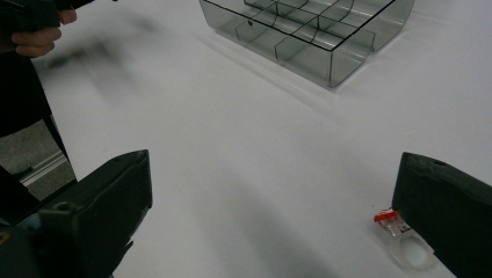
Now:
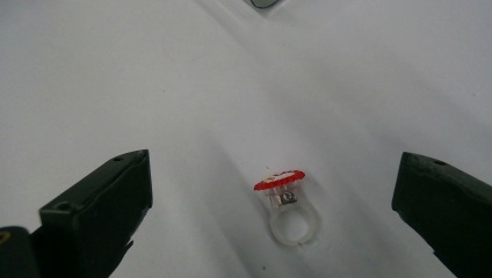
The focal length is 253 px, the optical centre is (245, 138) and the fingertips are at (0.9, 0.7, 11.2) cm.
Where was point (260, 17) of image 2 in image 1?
[331, 94]
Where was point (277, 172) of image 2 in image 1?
[384, 208]
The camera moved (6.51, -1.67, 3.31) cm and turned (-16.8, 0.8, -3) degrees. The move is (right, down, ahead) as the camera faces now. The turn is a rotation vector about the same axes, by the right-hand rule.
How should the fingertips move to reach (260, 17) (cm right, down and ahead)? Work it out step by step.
In image 1: (331, 94)
Lens distortion: small
With the camera's turn undone = (331, 94) rotated by (16.8, -0.8, 3) degrees = (340, 17)
Parallax in x = 340 − 260 = 80 px
Pixels from centre = 340 − 245 = 95 px
Depth = (focal length × move right − pixels from centre × move ahead) ÷ parallax = (253 × 6.51 − 95 × 3.31) ÷ 80 = (1647.03 − 314.45) ÷ 80 = 1332.58 ÷ 80 = 16.7 cm
Right of the camera = (x − centre x) × depth ÷ focal length = (260 − 245) × 16.7 ÷ 253 = 1.0 cm
Down from the camera = (y − centre y) × depth ÷ focal length = (17 − 138) × 16.7 ÷ 253 = -8.0 cm
From the fingertips = (right, down, depth) − fingertips = (1.0, -8.0, 16.7) − (0.9, 0.7, 11.2) = (0.1, -8.7, 5.5) cm
If I closed now, would that point be between the fingertips? no
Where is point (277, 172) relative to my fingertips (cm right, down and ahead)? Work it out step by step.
In image 1: (384, 208)
Lens distortion: small
With the camera's turn undone = (384, 208) rotated by (16.8, -0.8, 3) degrees = (372, 139)
Parallax in x = 372 − 277 = 95 px
Pixels from centre = 372 − 245 = 127 px
Depth = (focal length × move right − pixels from centre × move ahead) ÷ parallax = (253 × 6.51 − 127 × 3.31) ÷ 95 = (1647.03 − 420.37) ÷ 95 = 1226.66 ÷ 95 = 12.9 cm
Right of the camera = (x − centre x) × depth ÷ focal length = (277 − 245) × 12.9 ÷ 253 = 1.6 cm
Down from the camera = (y − centre y) × depth ÷ focal length = (172 − 138) × 12.9 ÷ 253 = 1.7 cm
From the fingertips = (right, down, depth) − fingertips = (1.6, 1.7, 12.9) − (0.9, 0.7, 11.2) = (0.7, 1.0, 1.7) cm
If I closed now, would that point be between the fingertips? maybe
